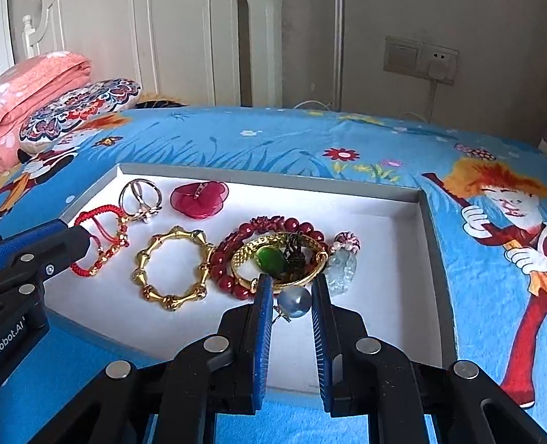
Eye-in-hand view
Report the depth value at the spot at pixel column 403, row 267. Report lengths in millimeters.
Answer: The range from the camera to the spot at pixel column 403, row 267 is 209 millimeters.
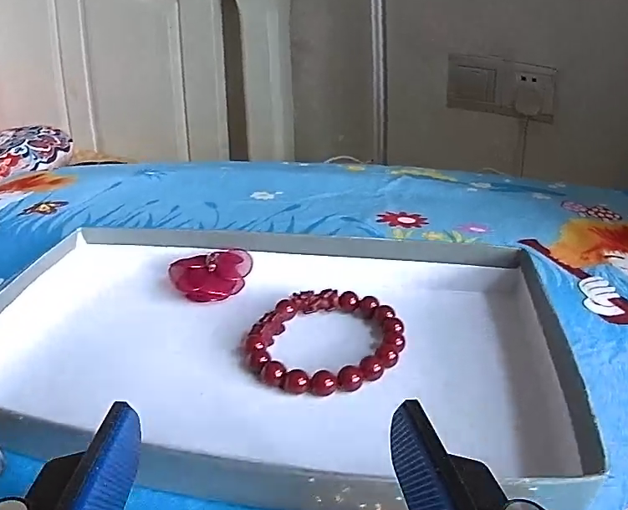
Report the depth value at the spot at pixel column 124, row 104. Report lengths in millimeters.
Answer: The range from the camera to the spot at pixel column 124, row 104 is 942 millimeters.
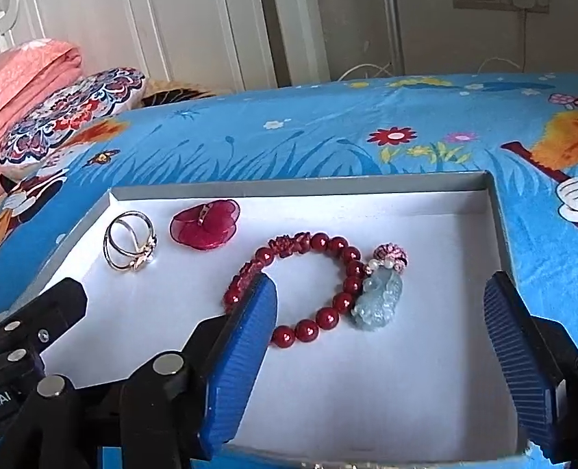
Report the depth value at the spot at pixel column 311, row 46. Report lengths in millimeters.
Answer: The range from the camera to the spot at pixel column 311, row 46 is 753 millimeters.
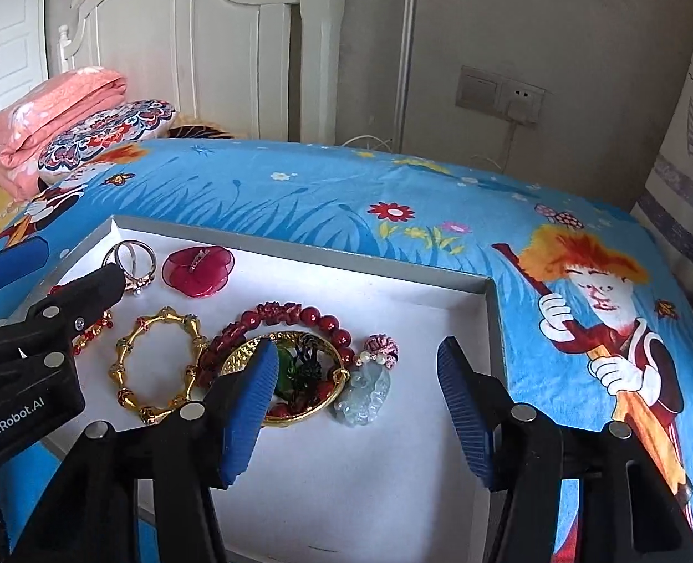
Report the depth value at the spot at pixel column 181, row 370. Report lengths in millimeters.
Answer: The range from the camera to the spot at pixel column 181, row 370 is 169 millimeters.
